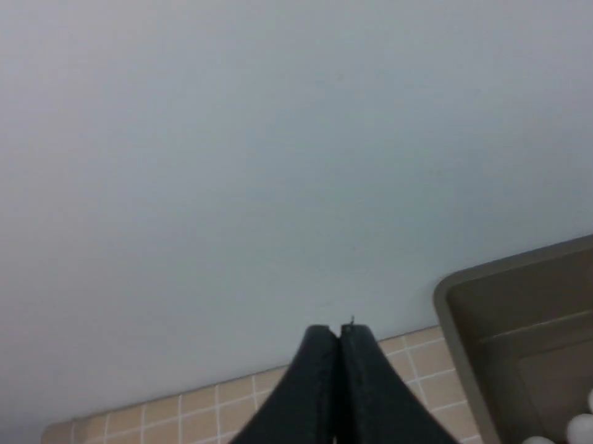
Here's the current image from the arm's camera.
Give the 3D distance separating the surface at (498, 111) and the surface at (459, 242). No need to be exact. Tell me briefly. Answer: Roughly 156 mm.
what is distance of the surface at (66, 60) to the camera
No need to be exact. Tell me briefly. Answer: Maybe 392 mm.
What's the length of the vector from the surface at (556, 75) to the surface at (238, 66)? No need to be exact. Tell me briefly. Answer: Estimated: 251 mm.
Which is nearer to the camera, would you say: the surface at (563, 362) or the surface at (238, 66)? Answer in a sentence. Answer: The surface at (238, 66) is nearer the lens.
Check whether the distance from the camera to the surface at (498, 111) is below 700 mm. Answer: yes
